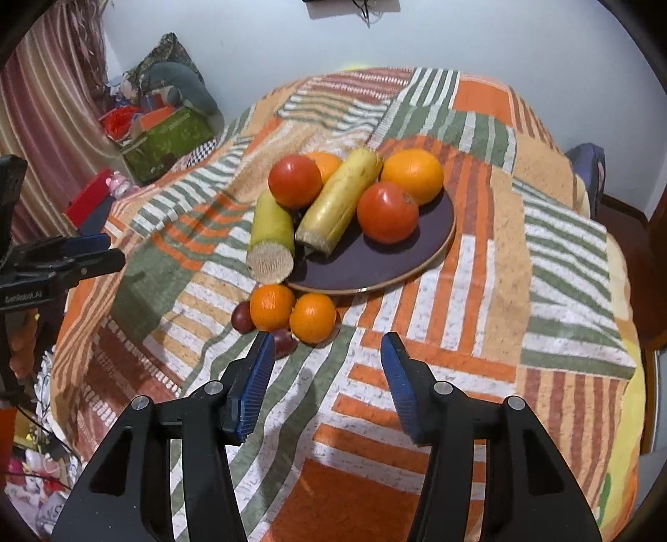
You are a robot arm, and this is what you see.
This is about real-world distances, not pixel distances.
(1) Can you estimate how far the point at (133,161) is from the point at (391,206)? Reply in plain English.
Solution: approx 167.8 centimeters
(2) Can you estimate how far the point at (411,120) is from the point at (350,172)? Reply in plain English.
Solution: approx 22.8 centimeters
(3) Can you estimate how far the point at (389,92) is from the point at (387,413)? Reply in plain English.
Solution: approx 51.2 centimeters
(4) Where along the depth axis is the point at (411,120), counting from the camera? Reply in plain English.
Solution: 32.9 centimeters.
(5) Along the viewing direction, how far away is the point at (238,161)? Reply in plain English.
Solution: Approximately 40.1 centimeters.
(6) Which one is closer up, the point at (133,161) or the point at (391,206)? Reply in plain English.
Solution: The point at (391,206) is the nearer one.
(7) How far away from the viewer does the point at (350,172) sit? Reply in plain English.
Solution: 20.1 centimeters from the camera.
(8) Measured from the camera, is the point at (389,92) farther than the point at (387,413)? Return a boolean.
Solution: True
